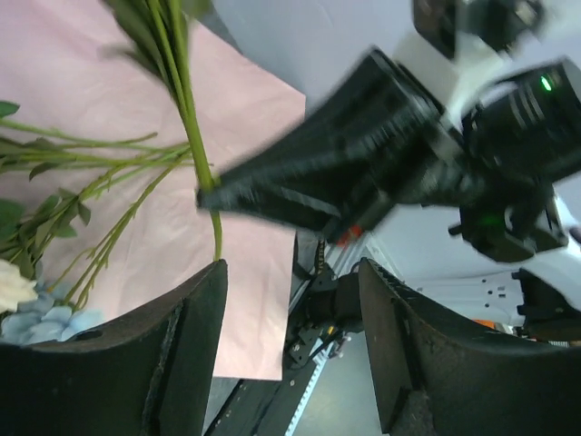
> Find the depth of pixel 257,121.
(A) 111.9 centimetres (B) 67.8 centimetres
(B) 67.8 centimetres
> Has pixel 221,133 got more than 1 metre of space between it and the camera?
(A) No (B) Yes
(A) No
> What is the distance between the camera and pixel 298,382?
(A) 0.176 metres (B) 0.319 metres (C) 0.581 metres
(C) 0.581 metres
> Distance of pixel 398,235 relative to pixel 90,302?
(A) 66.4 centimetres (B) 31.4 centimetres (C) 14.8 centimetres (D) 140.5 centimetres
(A) 66.4 centimetres
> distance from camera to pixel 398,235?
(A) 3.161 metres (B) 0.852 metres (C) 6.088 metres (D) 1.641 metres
(B) 0.852 metres
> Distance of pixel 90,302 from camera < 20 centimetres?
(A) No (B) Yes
(A) No
